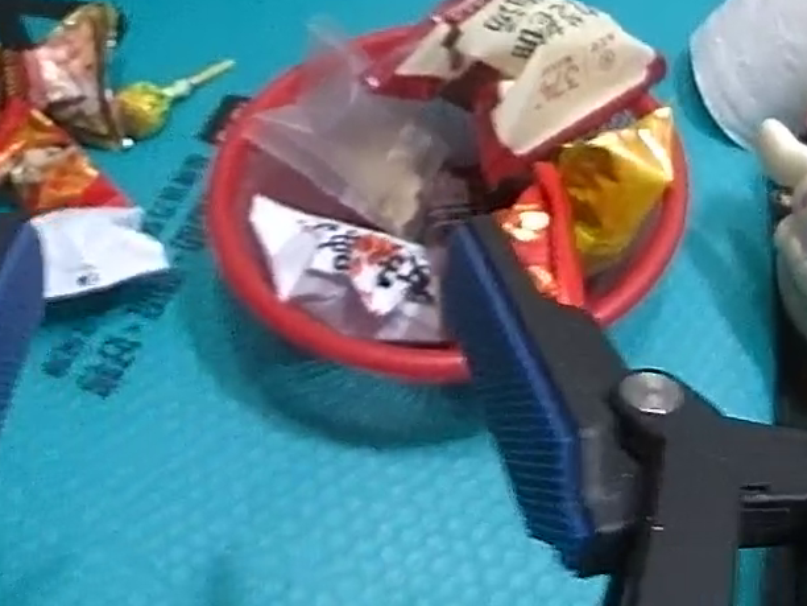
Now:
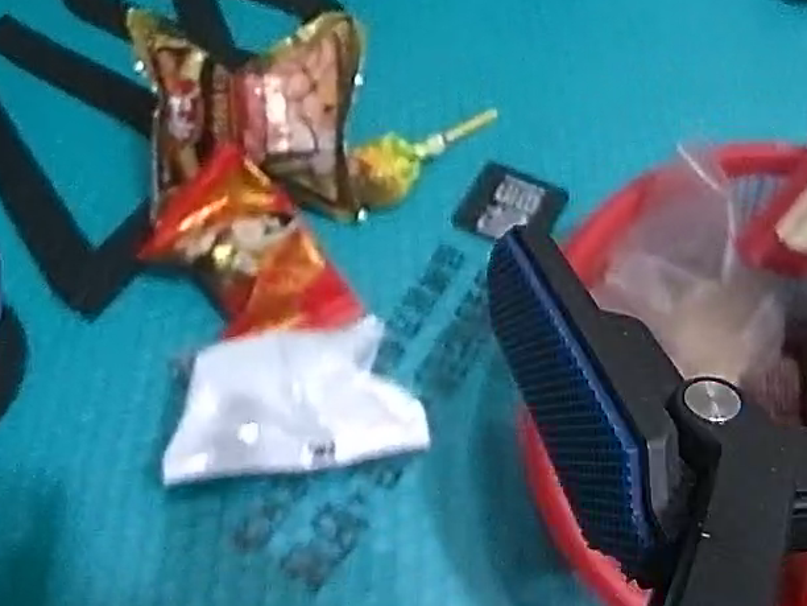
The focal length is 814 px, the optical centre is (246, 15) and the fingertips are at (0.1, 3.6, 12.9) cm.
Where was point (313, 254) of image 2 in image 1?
[87, 168]
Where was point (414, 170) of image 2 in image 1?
[163, 104]
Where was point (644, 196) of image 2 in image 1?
[301, 75]
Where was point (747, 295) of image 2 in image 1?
[388, 124]
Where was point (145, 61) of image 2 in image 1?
out of view
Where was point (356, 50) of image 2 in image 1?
[108, 25]
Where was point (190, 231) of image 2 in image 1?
out of view
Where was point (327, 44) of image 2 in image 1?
[85, 24]
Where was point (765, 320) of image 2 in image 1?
[412, 142]
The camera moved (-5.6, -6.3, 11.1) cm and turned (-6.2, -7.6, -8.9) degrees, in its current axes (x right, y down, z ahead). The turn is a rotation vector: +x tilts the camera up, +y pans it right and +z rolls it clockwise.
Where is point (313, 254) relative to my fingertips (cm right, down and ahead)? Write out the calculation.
Match in image 1: (87, 168)
Lens distortion: small
With the camera's turn undone = (87, 168) rotated by (6.2, 7.6, 8.9) degrees = (184, 59)
Parallax in y = 59 - 254 = -195 px
Pixels from centre = 59 - 15 = 44 px
Depth = (focal length * move down - pixels from centre * move ahead) / parallax = (814 * (-6.3) - 44 * 11.1) / (-195) = (-5128.2 - 488.4) / (-195) = -5616.6 / (-195) = 28.8 cm
Right of the camera: about 2.5 cm
Down from the camera: about 8.7 cm
From the fingertips = (right, down, depth) - fingertips = (2.5, 8.7, 28.8) - (0.1, 3.6, 12.9) = (2.4, 5.1, 15.9) cm
Between the fingers? no
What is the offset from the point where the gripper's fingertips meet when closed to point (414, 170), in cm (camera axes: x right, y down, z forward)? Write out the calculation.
Match in image 1: (163, 104)
Lens distortion: small
With the camera's turn undone = (163, 104) rotated by (6.2, 7.6, 8.9) degrees = (265, 10)
Parallax in y = 10 - 170 = -160 px
Pixels from centre = 10 - 15 = -5 px
Depth = (focal length * move down - pixels from centre * move ahead) / parallax = (814 * (-6.3) - (-5) * 11.1) / (-160) = (-5128.2 - (-55.5)) / (-160) = -5072.7 / (-160) = 31.7 cm
Right of the camera: about 6.8 cm
Down from the camera: about 6.2 cm
From the fingertips = (right, down, depth) - fingertips = (6.8, 6.2, 31.7) - (0.1, 3.6, 12.9) = (6.7, 2.6, 18.8) cm
Between the fingers? no
